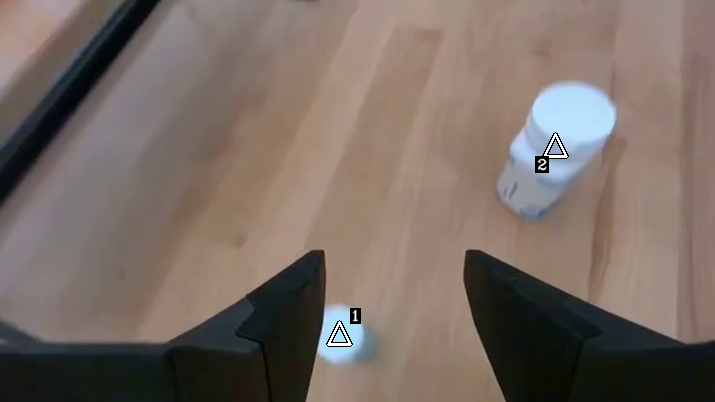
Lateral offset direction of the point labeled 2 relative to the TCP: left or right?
Right

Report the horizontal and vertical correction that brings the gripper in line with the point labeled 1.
21 millimetres left / 65 millimetres down

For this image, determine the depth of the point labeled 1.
178 millimetres

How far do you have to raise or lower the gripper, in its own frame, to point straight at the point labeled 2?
21 millimetres up

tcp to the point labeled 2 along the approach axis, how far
86 millimetres

